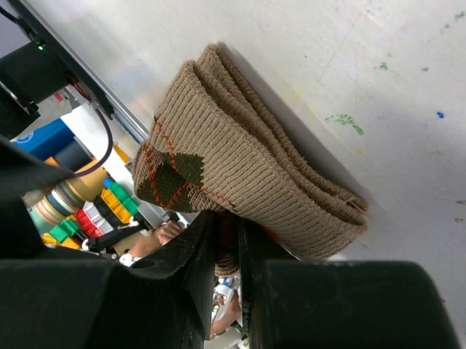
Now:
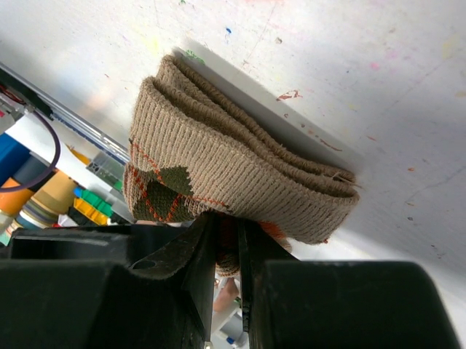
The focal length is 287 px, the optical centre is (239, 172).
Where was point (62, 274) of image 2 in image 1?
on the gripper
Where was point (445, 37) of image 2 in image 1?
out of view
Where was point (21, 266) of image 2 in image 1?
on the gripper
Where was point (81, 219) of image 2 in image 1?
[105, 210]
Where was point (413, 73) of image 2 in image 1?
out of view
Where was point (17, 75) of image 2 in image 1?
[92, 74]
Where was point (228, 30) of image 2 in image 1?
[441, 116]
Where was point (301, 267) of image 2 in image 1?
on the gripper
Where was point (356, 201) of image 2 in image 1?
moved
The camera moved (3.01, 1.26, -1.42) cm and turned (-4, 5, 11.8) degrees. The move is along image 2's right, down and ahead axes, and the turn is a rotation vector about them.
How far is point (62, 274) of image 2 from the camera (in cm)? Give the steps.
Match in image 1: it moves with the camera, so can't triangulate
Depth by eye ≈ 3.3 cm
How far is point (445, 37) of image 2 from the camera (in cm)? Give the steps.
Match in image 1: out of view, so can't triangulate
Depth by eye ≈ 4.0 cm
